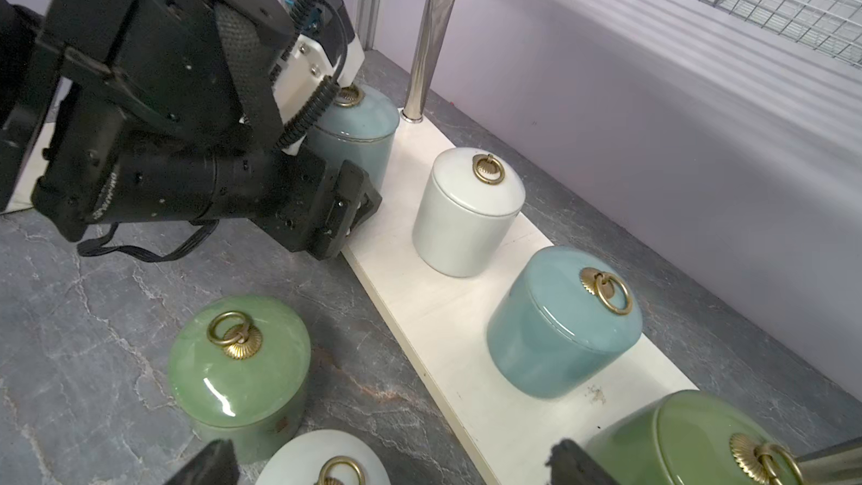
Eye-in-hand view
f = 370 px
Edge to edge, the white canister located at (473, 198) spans 69 millimetres.
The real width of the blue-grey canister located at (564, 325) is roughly 97 millimetres.
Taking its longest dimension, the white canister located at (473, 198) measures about 98 millimetres.
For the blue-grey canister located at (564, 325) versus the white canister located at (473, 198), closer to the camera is the blue-grey canister.
